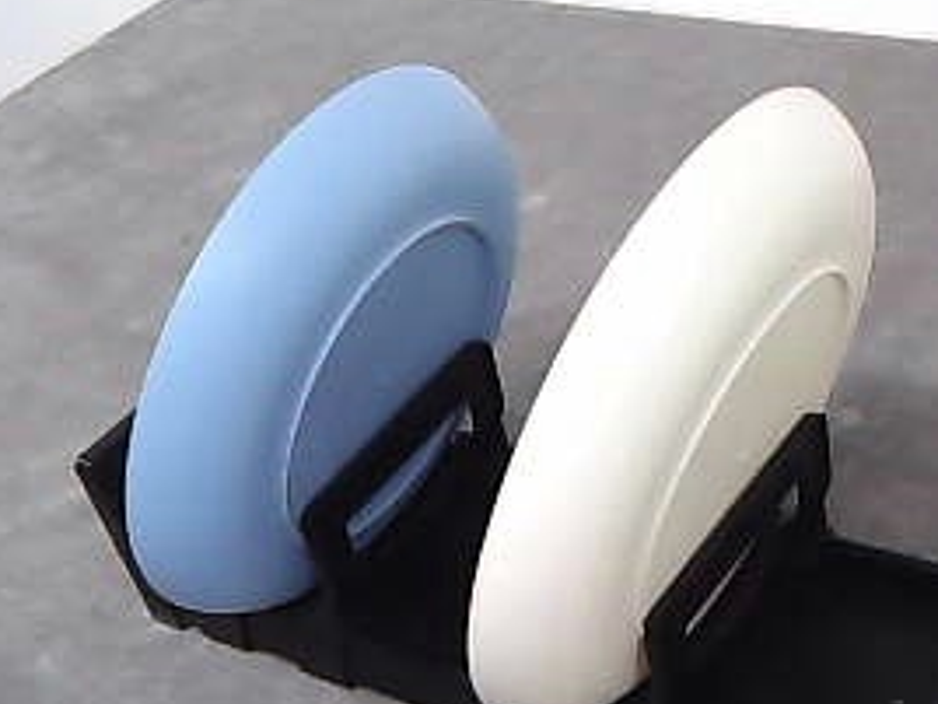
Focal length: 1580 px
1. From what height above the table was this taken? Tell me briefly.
The lens's height over the table is 38.8 cm.
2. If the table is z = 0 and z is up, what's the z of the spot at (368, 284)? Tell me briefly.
Measured up from the table, the spot at (368, 284) is at 14.0 cm.
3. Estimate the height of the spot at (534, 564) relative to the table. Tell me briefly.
Relative to the table, the height of the spot at (534, 564) is 12.2 cm.
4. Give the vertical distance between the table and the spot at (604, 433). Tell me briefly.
Measured up from the table, the spot at (604, 433) is at 15.0 cm.
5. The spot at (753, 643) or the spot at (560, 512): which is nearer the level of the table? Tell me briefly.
Of the spot at (753, 643) and the spot at (560, 512), the spot at (753, 643) is lower.
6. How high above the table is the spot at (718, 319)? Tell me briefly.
Measured up from the table, the spot at (718, 319) is at 16.0 cm.
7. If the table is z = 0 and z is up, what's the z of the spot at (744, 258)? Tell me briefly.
Relative to the table, the height of the spot at (744, 258) is 16.9 cm.
